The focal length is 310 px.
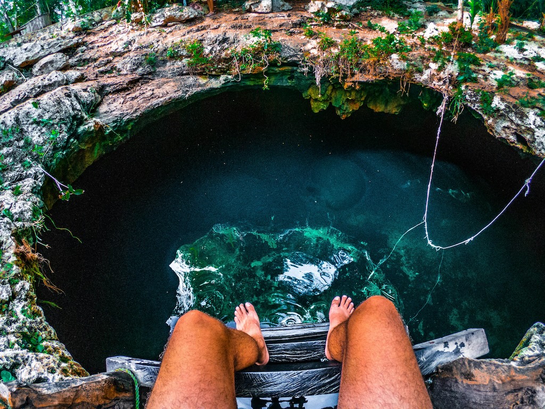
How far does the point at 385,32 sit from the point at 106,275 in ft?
11.3

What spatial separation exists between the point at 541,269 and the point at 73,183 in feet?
13.6

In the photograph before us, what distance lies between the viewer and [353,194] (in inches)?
130

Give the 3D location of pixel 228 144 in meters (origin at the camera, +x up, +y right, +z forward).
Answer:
(0.63, -0.47, 3.29)

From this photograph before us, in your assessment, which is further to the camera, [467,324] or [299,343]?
[467,324]

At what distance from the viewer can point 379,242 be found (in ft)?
10.2

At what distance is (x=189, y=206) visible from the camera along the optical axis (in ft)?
10.2

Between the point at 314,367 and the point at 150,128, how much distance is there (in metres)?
2.48

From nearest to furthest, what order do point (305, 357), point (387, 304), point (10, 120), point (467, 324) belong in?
point (387, 304) → point (305, 357) → point (10, 120) → point (467, 324)

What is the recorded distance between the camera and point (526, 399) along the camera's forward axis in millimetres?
1446

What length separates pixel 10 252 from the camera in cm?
195

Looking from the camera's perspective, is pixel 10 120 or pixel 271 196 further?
pixel 271 196

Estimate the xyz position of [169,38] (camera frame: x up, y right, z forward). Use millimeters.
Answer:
(1674, -1036, 3125)

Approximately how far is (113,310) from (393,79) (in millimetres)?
3243

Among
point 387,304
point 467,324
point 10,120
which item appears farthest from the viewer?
point 467,324

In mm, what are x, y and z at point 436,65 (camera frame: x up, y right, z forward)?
(1236, 1459, 2768)

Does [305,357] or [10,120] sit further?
[10,120]

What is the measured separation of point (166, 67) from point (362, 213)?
2451 mm

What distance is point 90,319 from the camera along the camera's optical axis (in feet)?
8.13

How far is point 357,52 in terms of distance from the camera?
294 cm

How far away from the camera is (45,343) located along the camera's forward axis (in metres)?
1.78

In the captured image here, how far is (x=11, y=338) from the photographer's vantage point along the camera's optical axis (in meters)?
1.68

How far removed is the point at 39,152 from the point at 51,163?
0.11 meters
